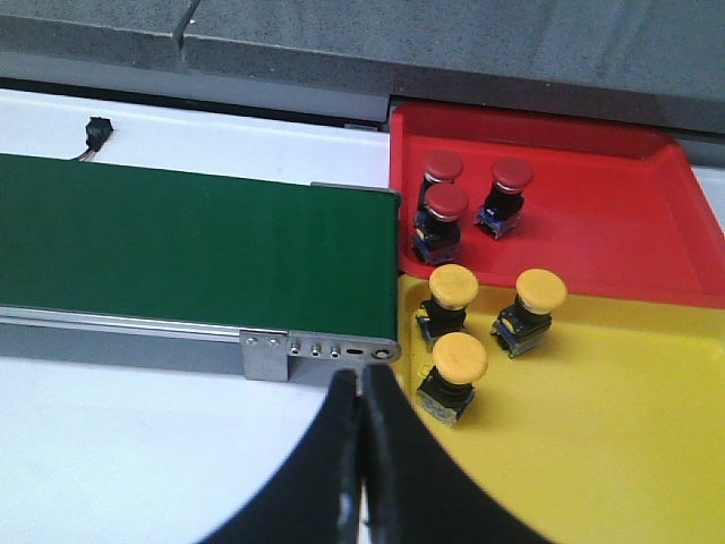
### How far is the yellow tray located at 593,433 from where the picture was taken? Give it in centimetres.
Approximately 43.3 cm.

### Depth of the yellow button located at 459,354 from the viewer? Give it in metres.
0.382 m from the camera.

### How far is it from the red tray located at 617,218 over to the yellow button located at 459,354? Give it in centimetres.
Looks like 31.0 cm.

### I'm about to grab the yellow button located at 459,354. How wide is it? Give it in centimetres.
I'd say 3.6 cm.

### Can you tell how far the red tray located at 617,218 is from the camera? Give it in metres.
Depth: 0.591 m.

